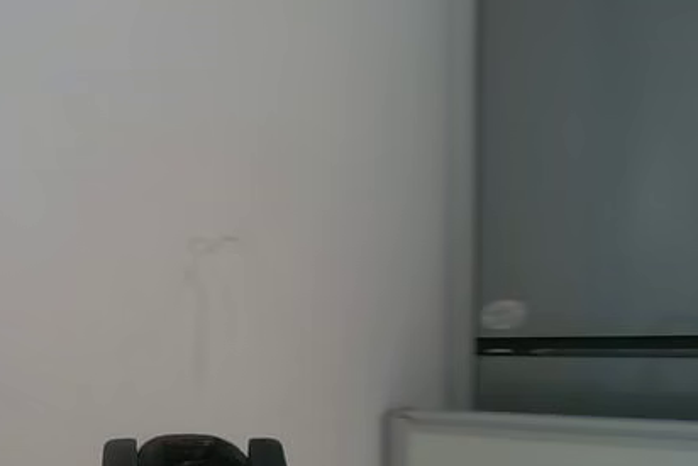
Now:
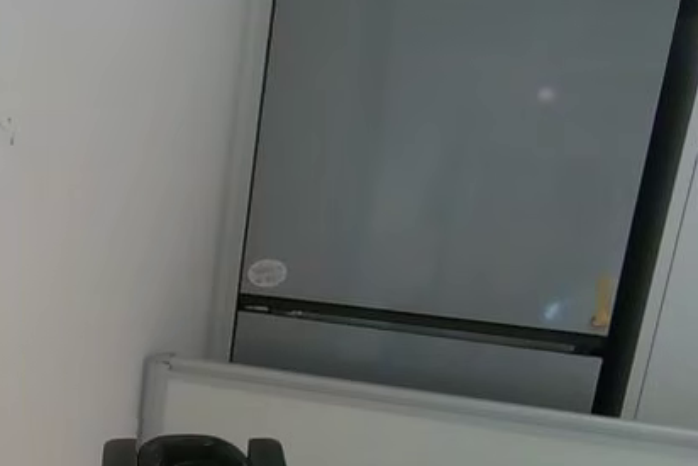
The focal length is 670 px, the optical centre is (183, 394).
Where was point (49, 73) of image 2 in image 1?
[271, 187]
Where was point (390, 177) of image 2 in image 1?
[635, 196]
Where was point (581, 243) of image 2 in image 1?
out of view
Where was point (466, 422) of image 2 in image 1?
out of view
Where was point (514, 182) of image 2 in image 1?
out of view
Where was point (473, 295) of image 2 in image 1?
out of view
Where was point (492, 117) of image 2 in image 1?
out of view
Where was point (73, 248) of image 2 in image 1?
[305, 325]
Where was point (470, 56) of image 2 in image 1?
out of view
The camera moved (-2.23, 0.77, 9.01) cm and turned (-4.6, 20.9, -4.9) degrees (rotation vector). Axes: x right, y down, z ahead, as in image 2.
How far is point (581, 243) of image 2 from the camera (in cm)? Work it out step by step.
In image 1: out of view, so can't triangulate
Depth by eye ≈ 108.7 cm
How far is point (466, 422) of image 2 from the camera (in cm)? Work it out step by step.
In image 1: out of view, so can't triangulate
Depth by eye ≈ 85.6 cm
